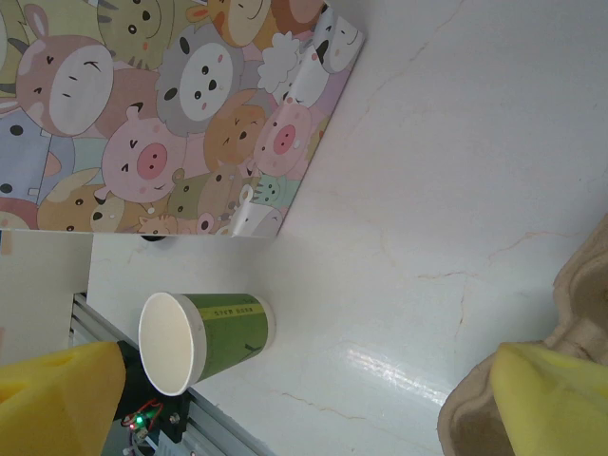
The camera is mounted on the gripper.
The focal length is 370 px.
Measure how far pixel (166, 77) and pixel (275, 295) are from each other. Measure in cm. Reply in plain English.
It's about 23.8 cm.
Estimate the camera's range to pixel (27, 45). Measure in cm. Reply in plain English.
17.3 cm, roughly.
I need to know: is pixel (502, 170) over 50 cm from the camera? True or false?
False.
